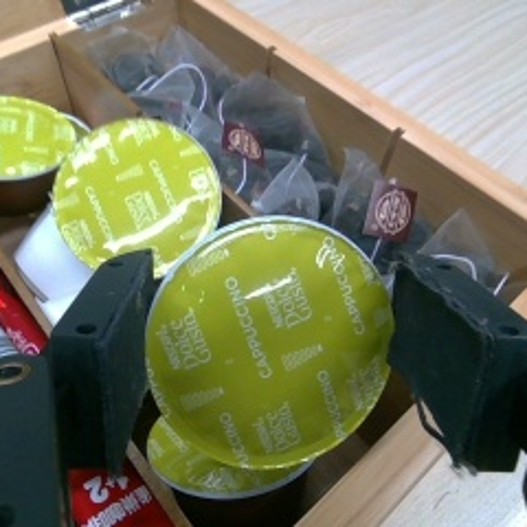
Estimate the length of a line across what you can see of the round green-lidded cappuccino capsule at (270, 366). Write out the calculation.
Actual size: about 4.8 cm
Edges: (270, 218), (270, 466)
Size in the image = 466 - 218 = 248 px
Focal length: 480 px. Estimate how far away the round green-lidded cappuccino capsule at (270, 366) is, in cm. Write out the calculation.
Depth = focal length * actual size / size in the image = 480 * 4.8 / 248 = 9.3 cm
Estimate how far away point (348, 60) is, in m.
0.334
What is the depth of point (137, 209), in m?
0.152
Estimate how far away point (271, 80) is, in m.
0.194
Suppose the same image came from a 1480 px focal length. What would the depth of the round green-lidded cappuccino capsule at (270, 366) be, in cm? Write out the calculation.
Depth = focal length * actual size / size in the image = 1480 * 4.8 / 248 = 28.6 cm
